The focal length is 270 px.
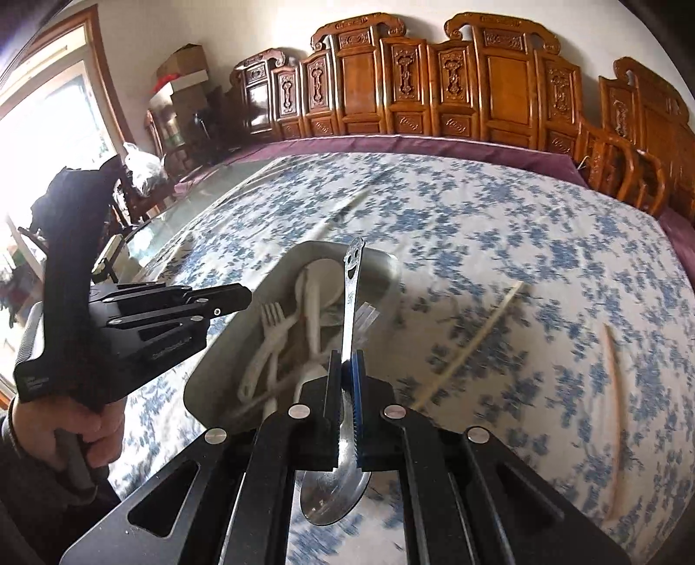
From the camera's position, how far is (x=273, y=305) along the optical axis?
0.265 metres

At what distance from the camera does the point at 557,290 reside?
23.8 cm

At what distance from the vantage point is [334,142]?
3.652ft

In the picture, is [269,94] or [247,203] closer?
[247,203]

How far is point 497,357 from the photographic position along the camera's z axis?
209 mm

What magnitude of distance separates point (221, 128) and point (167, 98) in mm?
510

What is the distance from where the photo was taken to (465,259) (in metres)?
0.298

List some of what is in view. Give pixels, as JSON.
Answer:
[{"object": "smiley-face cut-out handle", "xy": [349, 296]}]

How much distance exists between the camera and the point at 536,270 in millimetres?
265

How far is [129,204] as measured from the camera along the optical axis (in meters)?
1.131

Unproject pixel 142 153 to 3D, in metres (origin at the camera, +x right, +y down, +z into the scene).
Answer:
(-1.467, -1.005, 1.306)

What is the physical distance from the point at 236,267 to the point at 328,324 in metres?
0.199

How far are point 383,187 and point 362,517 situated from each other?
47.6 centimetres

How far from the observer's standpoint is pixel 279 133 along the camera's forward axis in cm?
139.2

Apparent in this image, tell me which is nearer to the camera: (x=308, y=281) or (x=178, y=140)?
(x=308, y=281)

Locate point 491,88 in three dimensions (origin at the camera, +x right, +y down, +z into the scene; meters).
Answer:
(0.608, -0.857, 0.750)

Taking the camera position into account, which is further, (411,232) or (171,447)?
(411,232)

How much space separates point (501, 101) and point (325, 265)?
1.129 m
